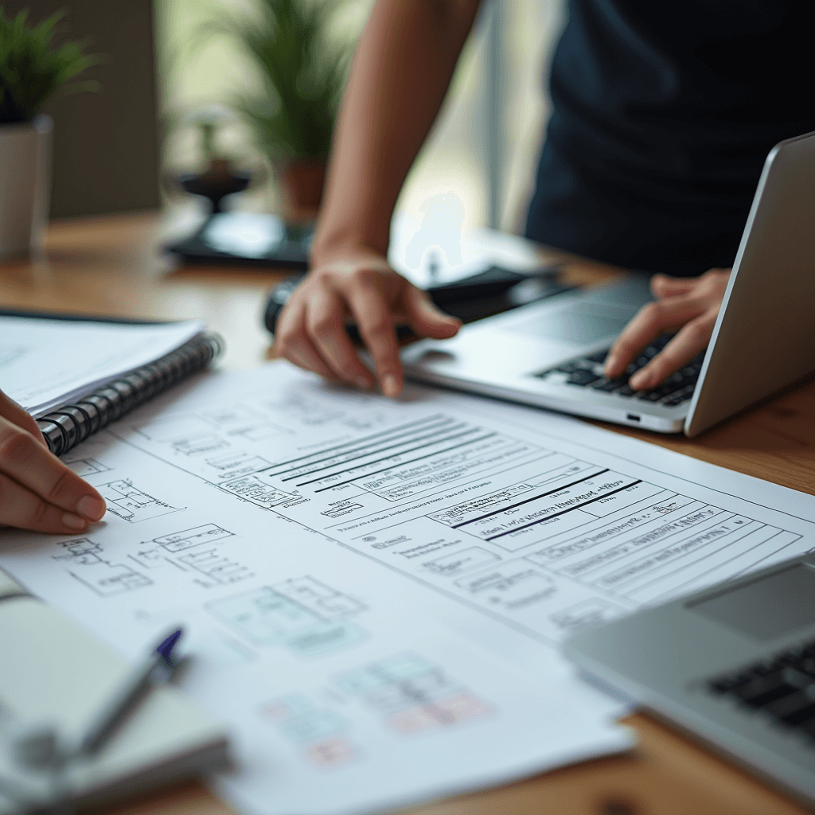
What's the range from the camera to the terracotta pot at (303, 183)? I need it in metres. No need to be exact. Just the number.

1.9

